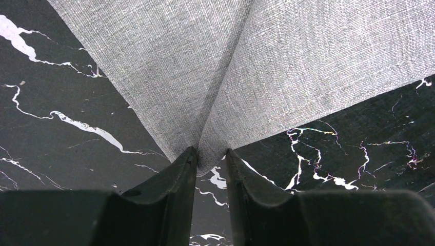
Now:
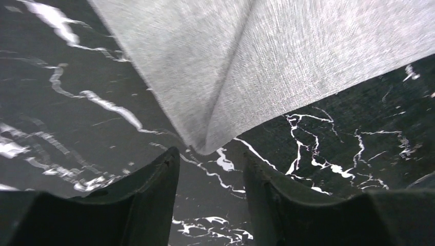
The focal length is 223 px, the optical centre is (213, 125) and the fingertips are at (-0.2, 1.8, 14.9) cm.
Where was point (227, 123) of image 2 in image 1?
[219, 141]
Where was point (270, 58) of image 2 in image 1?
[269, 72]
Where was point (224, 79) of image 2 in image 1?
[216, 93]
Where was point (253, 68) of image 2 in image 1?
[250, 84]
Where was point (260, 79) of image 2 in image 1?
[257, 94]
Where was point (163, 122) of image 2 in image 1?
[147, 142]
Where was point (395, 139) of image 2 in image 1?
[403, 149]
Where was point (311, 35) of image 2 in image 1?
[315, 45]
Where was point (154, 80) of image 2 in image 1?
[133, 96]
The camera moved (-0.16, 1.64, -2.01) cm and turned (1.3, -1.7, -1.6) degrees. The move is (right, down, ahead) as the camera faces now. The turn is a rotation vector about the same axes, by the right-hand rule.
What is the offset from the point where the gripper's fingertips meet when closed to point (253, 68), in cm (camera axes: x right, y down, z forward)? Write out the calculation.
Same point in image 1: (250, 84)
Lens distortion: small
Corrected for the turn = (250, 84) rotated by (-1.3, 1.7, 1.6) degrees = (258, 90)
Disparity in y = 90 - 68 = 22 px
Pixels from centre = 90 - 125 = -35 px
Depth = (focal length × move down - pixels from centre × move ahead) / disparity = (223 × 1.64 - (-35) × (-2.01)) / 22 = (365.72 - 70.35) / 22 = 295.37 / 22 = 13.4 cm
Right of the camera = (x - centre x) × depth / focal length = (253 - 213) × 13.4 / 223 = 2.4 cm
Down from the camera = (y - centre y) × depth / focal length = (68 - 125) × 13.4 / 223 = -3.4 cm
Offset = (right, down, depth) - fingertips = (2.4, -3.4, 13.4) - (-0.2, 1.8, 14.9) = (2.6, -5.2, -1.5) cm
Would the fingertips close on that exact spot? no
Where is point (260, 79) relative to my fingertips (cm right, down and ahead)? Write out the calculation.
Same point in image 1: (257, 94)
Lens distortion: small
Corrected for the turn = (257, 94) rotated by (-1.3, 1.7, 1.6) degrees = (265, 100)
Disparity in y = 100 - 79 = 21 px
Pixels from centre = 100 - 125 = -25 px
Depth = (focal length × move down - pixels from centre × move ahead) / disparity = (223 × 1.64 - (-25) × (-2.01)) / 21 = (365.72 - 50.25) / 21 = 315.47 / 21 = 15.0 cm
Right of the camera = (x - centre x) × depth / focal length = (260 - 213) × 15.0 / 223 = 3.2 cm
Down from the camera = (y - centre y) × depth / focal length = (79 - 125) × 15.0 / 223 = -3.1 cm
Offset = (right, down, depth) - fingertips = (3.2, -3.1, 15.0) - (-0.2, 1.8, 14.9) = (3.4, -4.9, 0.1) cm
Would the fingertips close on that exact spot? no
